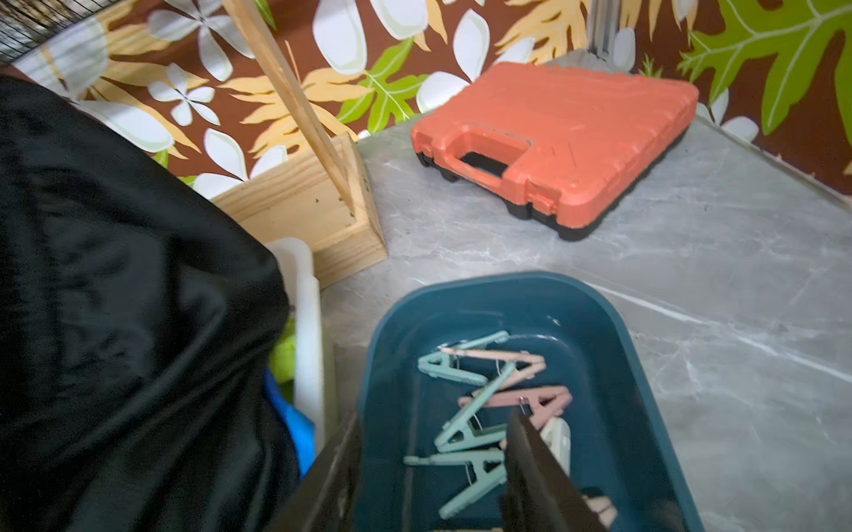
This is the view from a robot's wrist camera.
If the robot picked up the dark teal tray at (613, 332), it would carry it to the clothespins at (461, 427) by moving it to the left in the frame.
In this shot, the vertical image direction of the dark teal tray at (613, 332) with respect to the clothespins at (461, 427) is up.
